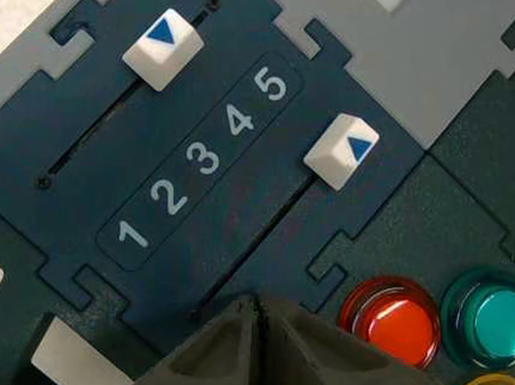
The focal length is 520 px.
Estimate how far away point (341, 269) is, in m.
0.16
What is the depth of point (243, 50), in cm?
15.3
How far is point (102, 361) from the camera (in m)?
0.23
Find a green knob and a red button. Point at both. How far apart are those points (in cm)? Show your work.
Green knob: at (491, 316), depth ~ 15.4 cm
Red button: at (388, 310), depth ~ 14.9 cm
Gap across the image ~ 3.3 cm
Depth gap = 15.4 - 14.9 = 0.5 cm
Distance = sqrt(gap across the image**2 + depth gap**2) = sqrt(3.3**2 + 0.5**2) = 3.3 cm
